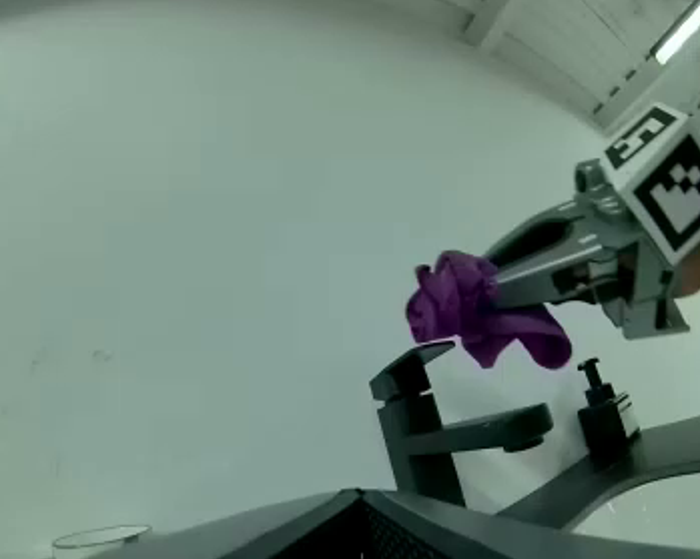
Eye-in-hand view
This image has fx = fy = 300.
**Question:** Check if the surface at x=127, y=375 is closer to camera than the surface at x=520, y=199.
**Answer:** Yes

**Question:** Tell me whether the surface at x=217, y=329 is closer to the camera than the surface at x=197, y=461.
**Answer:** No

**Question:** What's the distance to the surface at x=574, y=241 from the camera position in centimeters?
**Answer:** About 18.4cm

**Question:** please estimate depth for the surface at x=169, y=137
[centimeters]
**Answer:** About 42.9cm

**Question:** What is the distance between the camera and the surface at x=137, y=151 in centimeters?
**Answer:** About 39.8cm

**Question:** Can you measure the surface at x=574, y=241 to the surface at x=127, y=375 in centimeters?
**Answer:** About 38.8cm

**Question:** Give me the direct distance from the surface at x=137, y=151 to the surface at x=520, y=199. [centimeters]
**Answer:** About 69.6cm

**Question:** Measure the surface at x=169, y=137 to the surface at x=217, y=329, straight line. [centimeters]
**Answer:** About 33.9cm

